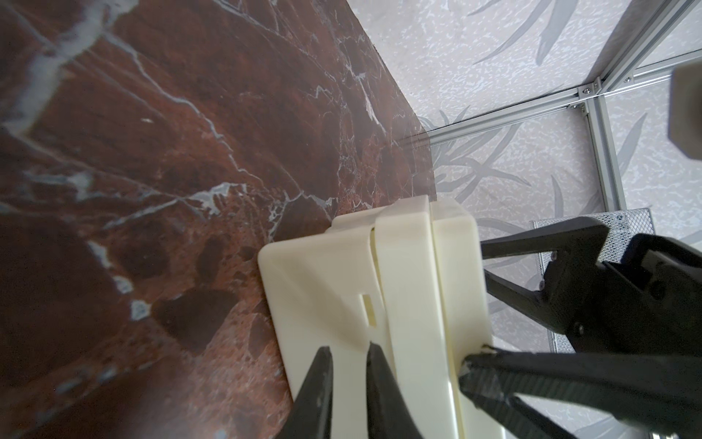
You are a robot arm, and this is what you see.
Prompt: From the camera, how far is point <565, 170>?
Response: 60.3 cm

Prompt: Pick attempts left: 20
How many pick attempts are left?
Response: There are 20 pick attempts left.

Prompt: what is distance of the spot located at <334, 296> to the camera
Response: 10.7 cm

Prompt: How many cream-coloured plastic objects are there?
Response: There is one cream-coloured plastic object.

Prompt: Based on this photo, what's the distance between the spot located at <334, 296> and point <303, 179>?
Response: 8.6 cm

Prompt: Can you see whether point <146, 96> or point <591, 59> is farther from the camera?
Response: point <591, 59>

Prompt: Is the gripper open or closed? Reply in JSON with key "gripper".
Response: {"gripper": "open"}

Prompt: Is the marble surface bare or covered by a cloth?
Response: The marble surface is bare, with no cloth over it.

